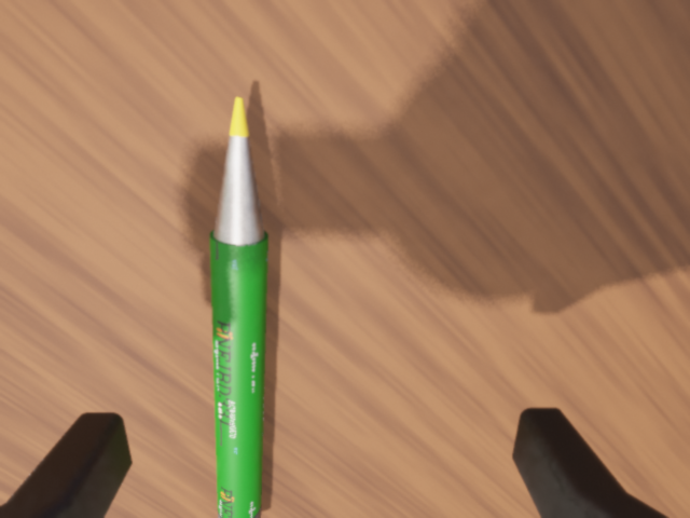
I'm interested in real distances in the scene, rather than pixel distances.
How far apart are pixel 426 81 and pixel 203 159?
58mm

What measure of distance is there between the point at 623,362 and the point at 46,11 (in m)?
0.180

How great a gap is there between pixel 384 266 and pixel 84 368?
0.098 metres

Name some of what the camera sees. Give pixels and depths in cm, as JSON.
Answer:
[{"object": "marker", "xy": [238, 328], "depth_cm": 11.9}]

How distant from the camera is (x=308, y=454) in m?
0.157

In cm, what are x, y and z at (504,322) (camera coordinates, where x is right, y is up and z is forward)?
(4.7, -1.9, 13.5)

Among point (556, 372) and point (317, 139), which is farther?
point (556, 372)

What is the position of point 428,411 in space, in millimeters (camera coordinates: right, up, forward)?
(27, -50, 149)

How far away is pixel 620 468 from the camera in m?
0.159

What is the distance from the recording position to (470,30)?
4.11 inches

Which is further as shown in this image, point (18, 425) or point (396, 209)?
point (18, 425)

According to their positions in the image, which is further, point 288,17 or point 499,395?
point 499,395

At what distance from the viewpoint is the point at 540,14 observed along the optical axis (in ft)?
0.338

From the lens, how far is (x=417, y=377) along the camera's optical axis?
0.144m

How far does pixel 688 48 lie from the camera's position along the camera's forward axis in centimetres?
10.6

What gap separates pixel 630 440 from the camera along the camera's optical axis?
0.506ft

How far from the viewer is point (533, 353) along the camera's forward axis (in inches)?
5.51

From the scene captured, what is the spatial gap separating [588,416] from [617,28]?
0.376 ft
